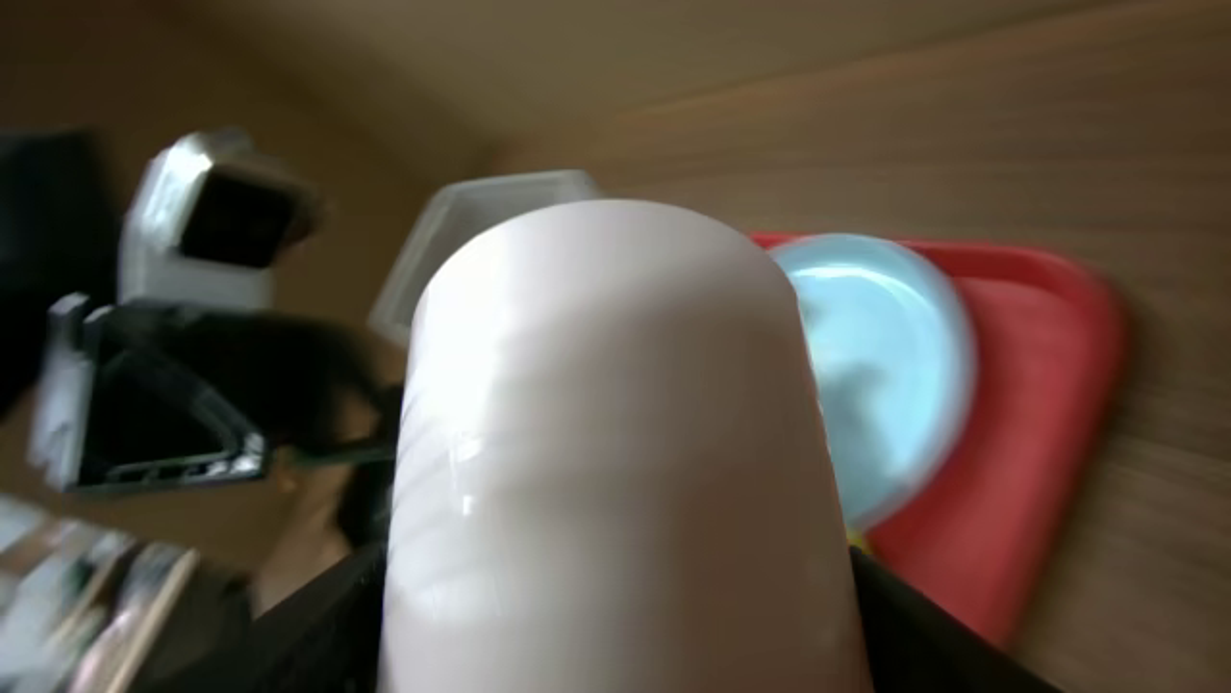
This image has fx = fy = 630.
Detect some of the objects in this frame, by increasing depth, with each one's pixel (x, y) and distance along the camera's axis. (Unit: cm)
- red tray: [976, 541]; 27.0 cm
- light blue plate: [889, 339]; 33.5 cm
- clear plastic container: [458, 212]; 73.3 cm

